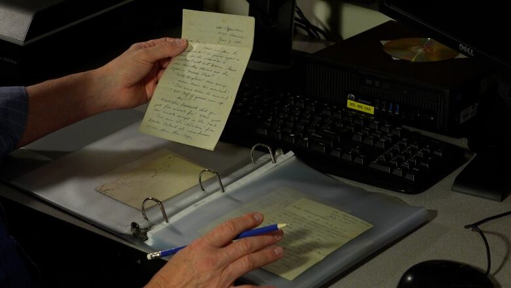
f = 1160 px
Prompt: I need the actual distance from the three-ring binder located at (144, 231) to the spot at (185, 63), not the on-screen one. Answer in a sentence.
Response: It comes to 0.29 m.

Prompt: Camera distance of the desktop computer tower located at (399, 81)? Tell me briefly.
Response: 1.86 m or so.

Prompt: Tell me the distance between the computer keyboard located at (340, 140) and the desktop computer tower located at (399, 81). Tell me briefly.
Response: About 0.14 m, straight-line.

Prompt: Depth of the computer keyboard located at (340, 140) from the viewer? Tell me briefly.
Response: Looks like 1.82 m.

